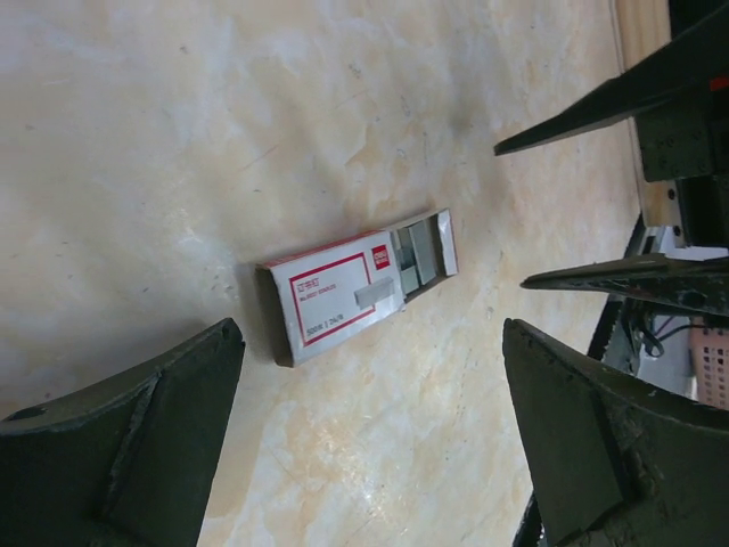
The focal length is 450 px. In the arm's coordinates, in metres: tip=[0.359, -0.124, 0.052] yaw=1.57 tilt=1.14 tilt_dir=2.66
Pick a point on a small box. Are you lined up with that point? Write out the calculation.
Small box: pixel (333, 290)
Spot straight below the gripper: (318, 328)
Offset right in the image ≈ 0.007 m
Offset up in the image ≈ 0.014 m
Image right, in the arm's axes = (cos(yaw), sin(yaw)) = (cos(1.57), sin(1.57)) = (0.001, 1.000)
Image up, in the arm's axes = (-sin(yaw), cos(yaw)) = (-1.000, 0.001)
Move = offset right * image right + offset up * image up = 0.007 * (0.001, 1.000) + 0.014 * (-1.000, 0.001) = (-0.014, 0.007) m
Goal = tip + move = (0.359, -0.124) + (-0.014, 0.007) = (0.345, -0.117) m
Length of the move = sqrt((-0.014)^2 + 0.007^2) = 0.016 m
Lined up (within 0.02 m)? 0.016 < 0.02, so yes
